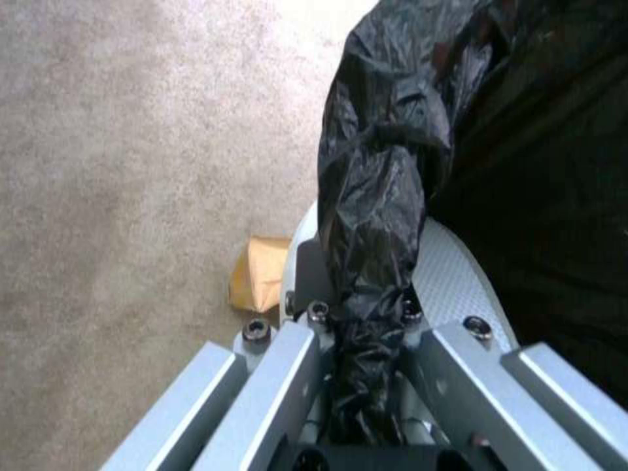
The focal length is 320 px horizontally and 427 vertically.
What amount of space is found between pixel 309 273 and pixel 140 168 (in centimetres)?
52.5

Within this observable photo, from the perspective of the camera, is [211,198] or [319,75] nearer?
[211,198]

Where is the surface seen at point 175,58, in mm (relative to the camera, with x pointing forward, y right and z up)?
(681, -295, 284)

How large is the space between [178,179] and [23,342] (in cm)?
27.3

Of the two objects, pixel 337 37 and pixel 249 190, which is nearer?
pixel 249 190

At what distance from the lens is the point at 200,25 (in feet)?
2.46

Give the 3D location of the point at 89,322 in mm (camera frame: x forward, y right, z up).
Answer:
(431, -304, -88)

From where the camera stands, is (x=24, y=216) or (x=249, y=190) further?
(x=249, y=190)

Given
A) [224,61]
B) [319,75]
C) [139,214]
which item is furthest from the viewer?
[319,75]

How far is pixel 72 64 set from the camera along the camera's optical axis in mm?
585

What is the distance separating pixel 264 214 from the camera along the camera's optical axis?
60.4 centimetres

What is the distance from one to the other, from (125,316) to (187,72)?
41.5 cm

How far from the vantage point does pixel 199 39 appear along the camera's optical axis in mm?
731

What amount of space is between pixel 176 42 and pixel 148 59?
0.252 feet

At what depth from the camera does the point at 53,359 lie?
0.40 metres

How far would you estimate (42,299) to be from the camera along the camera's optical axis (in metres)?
0.42

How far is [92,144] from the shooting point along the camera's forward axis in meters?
0.54

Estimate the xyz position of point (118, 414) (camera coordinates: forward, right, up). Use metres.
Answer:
(0.401, -0.247, -0.170)

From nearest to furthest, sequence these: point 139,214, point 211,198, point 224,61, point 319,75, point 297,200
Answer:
point 139,214
point 211,198
point 297,200
point 224,61
point 319,75

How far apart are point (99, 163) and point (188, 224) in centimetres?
16.3

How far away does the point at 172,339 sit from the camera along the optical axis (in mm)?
460

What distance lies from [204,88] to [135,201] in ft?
0.83

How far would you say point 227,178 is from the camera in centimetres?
60.5
